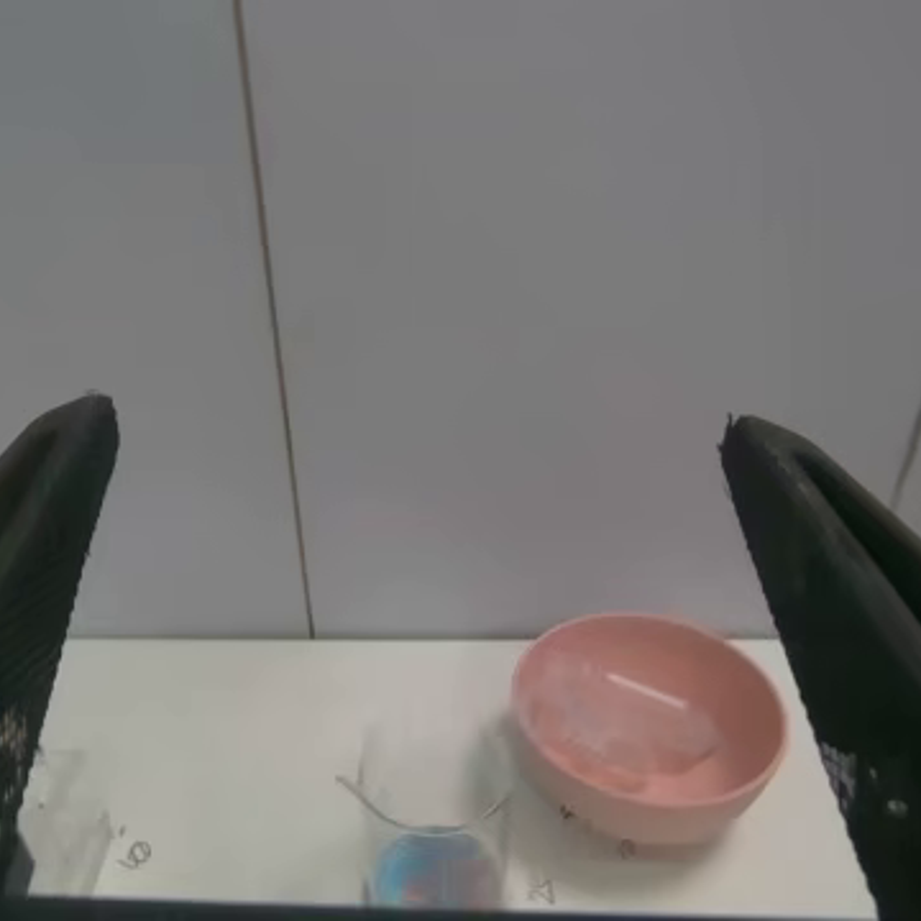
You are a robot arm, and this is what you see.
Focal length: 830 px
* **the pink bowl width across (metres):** 0.146
